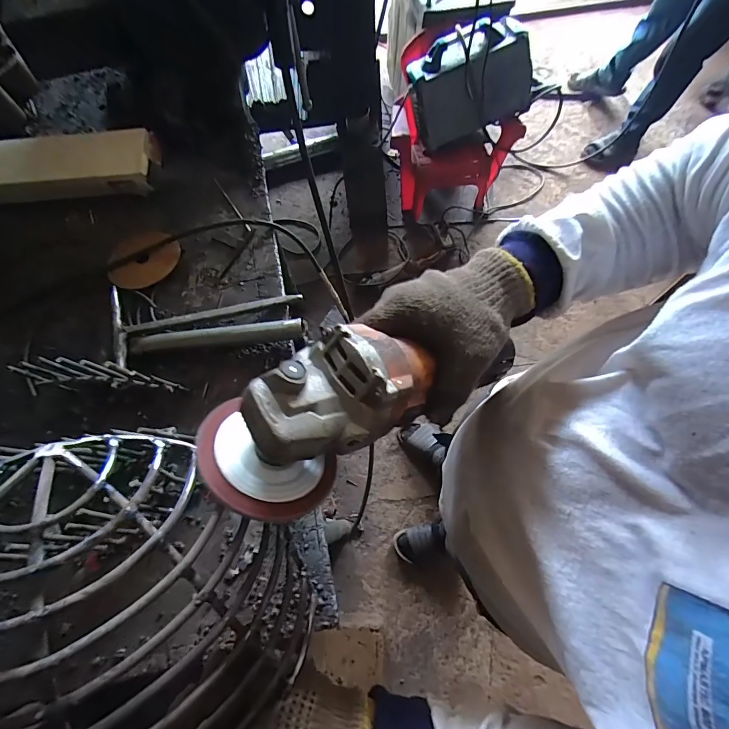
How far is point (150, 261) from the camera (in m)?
0.508
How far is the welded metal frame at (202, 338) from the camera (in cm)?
45.3
